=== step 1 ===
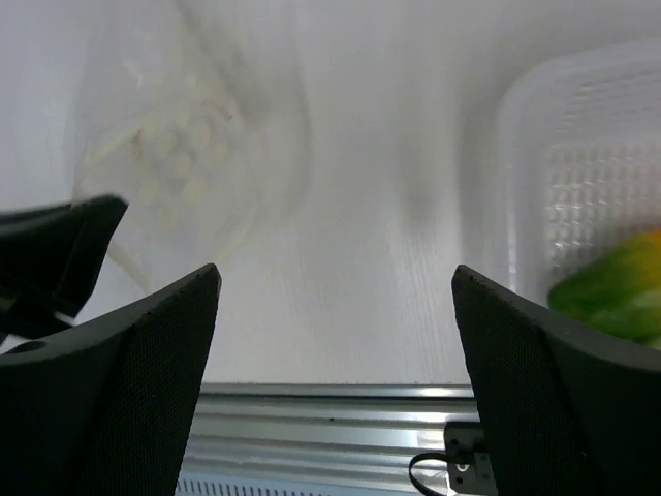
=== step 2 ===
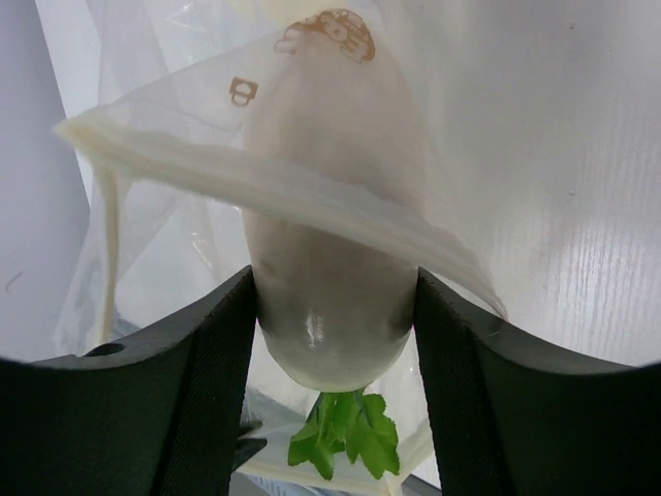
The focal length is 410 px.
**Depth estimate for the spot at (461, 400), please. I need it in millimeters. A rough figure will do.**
78

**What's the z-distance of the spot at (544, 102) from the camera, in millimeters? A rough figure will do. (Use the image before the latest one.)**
330

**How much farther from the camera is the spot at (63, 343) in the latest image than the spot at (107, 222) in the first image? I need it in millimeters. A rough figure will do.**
402

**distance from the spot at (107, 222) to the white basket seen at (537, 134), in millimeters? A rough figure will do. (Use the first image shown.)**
341

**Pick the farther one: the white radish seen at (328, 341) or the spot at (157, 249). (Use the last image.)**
spot at (157, 249)

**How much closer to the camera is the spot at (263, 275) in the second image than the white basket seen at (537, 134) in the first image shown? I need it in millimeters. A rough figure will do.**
205

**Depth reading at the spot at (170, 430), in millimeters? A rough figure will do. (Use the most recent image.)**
66

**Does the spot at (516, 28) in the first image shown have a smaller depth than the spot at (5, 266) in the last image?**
Yes.

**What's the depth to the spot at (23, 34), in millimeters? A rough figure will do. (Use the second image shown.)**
596

